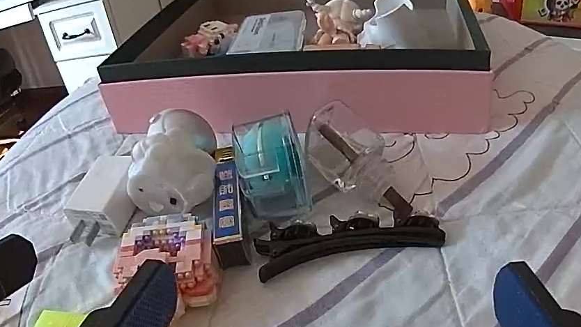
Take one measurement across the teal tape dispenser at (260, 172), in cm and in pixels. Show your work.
True size ~ 3.3 cm
Edge pixels: (237, 178), (301, 164)
Apparent size = sqrt((301 - 237)**2 + (178 - 164)**2) = 66 px
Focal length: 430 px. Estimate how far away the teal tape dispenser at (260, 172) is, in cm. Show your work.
Distance from the camera = focal length * true size / apparent size = 430 * 3.3 / 66 = 21.5 cm
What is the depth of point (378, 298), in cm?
18.2
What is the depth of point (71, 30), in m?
1.057
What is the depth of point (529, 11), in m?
1.154
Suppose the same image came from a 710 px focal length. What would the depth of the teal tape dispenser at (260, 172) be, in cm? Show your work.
Distance from the camera = focal length * true size / apparent size = 710 * 3.3 / 66 = 35.5 cm
